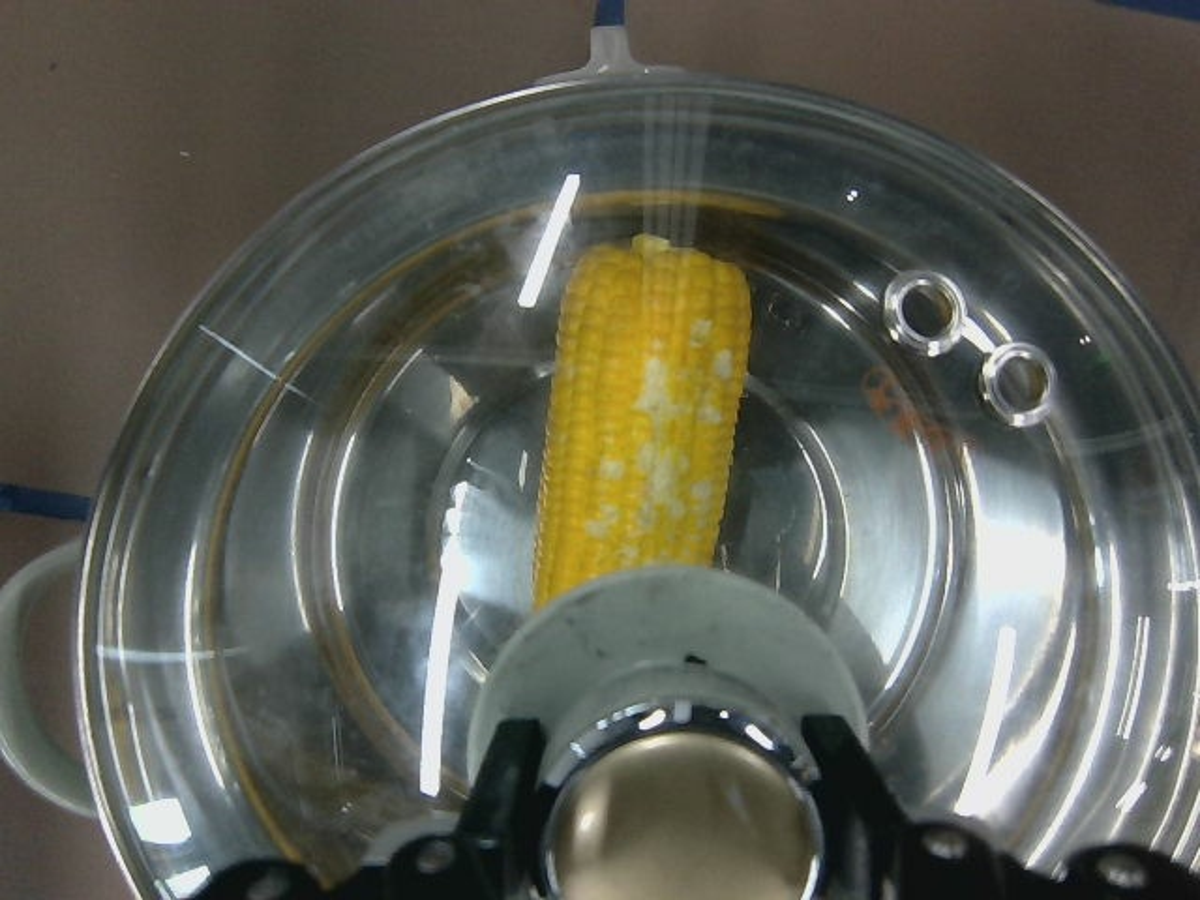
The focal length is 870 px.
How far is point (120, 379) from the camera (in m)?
0.309
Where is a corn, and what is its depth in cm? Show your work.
Position in the image: (657, 314)
Edge pixels: (550, 416), (732, 437)
Apparent span = sqrt((732 - 550)^2 + (437 - 416)^2) = 183 px
Physical span ≈ 4.9 cm
Distance = focal length * physical span / apparent span = 870 * 4.9 / 183 = 23.3 cm
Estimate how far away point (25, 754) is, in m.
0.202
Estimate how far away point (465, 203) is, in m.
0.183
